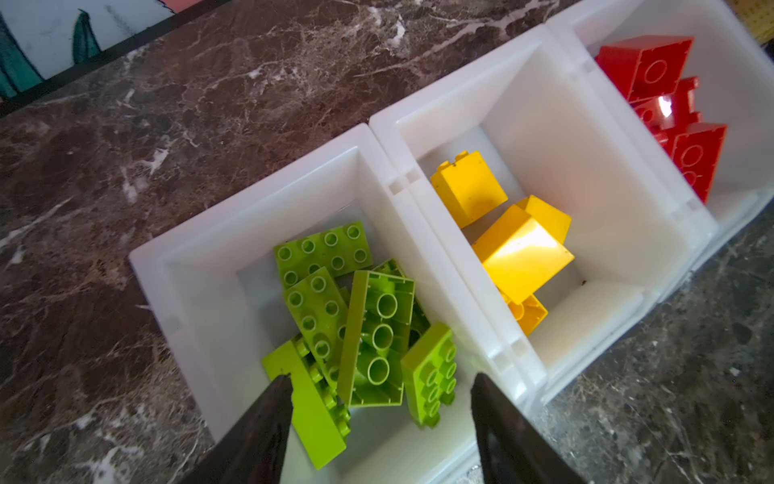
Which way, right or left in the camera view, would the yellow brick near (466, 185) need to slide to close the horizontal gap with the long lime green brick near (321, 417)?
left
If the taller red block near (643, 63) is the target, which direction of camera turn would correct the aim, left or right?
right
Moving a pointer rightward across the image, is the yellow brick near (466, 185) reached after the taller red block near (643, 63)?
no
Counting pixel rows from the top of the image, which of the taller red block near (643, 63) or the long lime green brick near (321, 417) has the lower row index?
the taller red block
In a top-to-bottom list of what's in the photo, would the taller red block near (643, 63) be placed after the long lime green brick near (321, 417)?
no
